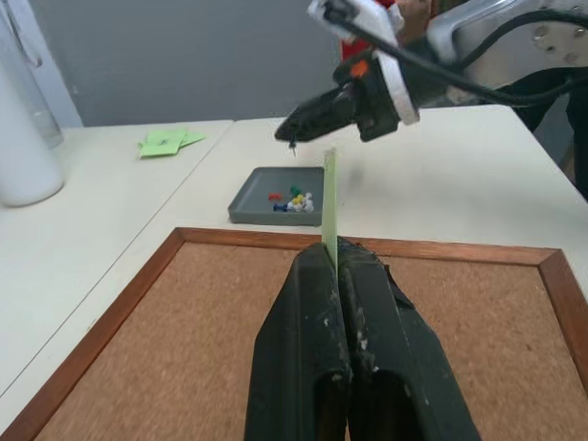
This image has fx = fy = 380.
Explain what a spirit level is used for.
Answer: A spirit level is used to check whether a surface is perfectly horizontal or vertical.
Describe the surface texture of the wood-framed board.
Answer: Speckled, grainy cork
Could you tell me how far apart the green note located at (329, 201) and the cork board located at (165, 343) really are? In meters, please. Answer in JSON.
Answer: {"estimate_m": 0.169}
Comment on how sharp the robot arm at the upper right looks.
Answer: The robot arm at the upper right looks somewhat blurry.
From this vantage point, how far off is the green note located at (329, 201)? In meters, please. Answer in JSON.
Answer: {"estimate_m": 0.108}
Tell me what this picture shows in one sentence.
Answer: A black gripper holds a thin green piece of paper over a wood-framed cork board, with a small tray of colorful pushpins and another robot arm beyond it on a white table.
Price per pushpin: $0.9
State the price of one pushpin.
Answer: Each pushpin costs $0.9.
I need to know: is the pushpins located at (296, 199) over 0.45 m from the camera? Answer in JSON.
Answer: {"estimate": false}
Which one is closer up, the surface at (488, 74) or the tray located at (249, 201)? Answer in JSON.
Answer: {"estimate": "surface at (488, 74)"}
